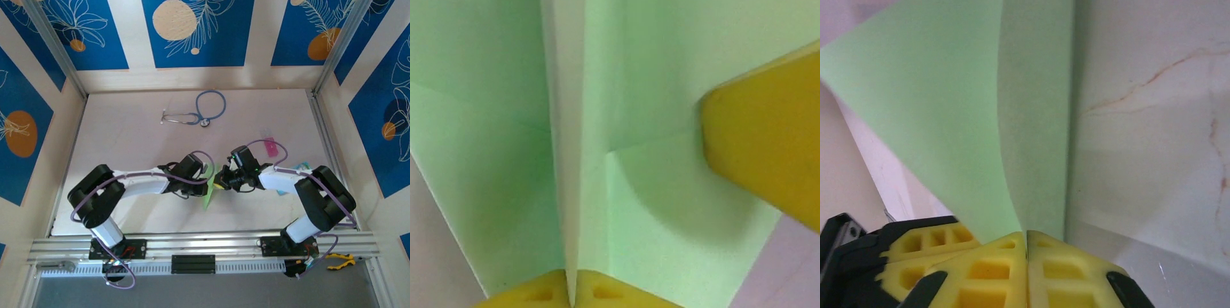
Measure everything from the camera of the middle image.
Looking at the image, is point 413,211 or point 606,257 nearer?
point 413,211

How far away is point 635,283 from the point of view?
4.67 inches

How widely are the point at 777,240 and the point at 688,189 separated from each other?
0.188 ft

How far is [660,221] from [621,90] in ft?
0.115

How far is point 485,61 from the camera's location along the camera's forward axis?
0.089 meters

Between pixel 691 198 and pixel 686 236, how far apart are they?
1.0 cm

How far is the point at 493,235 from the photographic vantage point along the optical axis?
0.098 meters

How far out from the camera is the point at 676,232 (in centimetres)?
11.8

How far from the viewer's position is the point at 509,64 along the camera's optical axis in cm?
9.1

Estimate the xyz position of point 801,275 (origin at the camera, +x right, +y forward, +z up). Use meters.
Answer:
(0.065, 0.168, -0.042)

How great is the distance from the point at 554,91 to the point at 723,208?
0.054m

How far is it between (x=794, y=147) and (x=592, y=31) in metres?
0.050

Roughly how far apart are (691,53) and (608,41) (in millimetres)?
20

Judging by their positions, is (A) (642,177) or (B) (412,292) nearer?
(B) (412,292)

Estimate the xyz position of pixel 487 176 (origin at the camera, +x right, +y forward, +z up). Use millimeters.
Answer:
(-27, 94, -5)

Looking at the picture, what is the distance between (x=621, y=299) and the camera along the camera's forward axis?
7.9cm

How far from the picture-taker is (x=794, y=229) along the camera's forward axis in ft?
0.529

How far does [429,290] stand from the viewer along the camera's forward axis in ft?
0.306

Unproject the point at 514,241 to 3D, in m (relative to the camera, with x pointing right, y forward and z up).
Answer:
(-0.022, 0.100, -0.019)

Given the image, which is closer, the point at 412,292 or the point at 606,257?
the point at 412,292

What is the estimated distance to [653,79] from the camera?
10.7 cm
